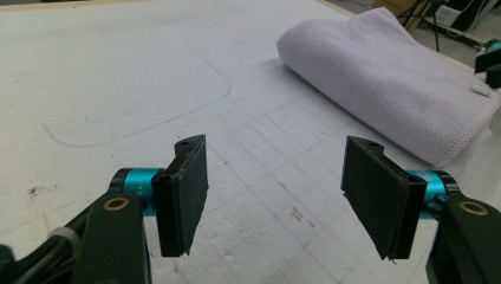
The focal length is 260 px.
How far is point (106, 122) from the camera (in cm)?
18.1
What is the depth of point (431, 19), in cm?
262.2
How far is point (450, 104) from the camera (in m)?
0.198
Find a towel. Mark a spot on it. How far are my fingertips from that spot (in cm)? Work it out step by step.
Where the fingertips would meet: at (272, 159), depth ≈ 11.4 cm
Towel: at (391, 77), depth ≈ 21.6 cm
Ahead = object depth − fingertip depth = 21.6 − 11.4 = 10.2 cm
Right of the fingertips ≈ 11.0 cm
Down from the fingertips ≈ -6.2 cm
Straight-line distance = √(ahead² + right² + down²) = √(10.2² + 11.0² + (-6.2)²) = 16.2 cm
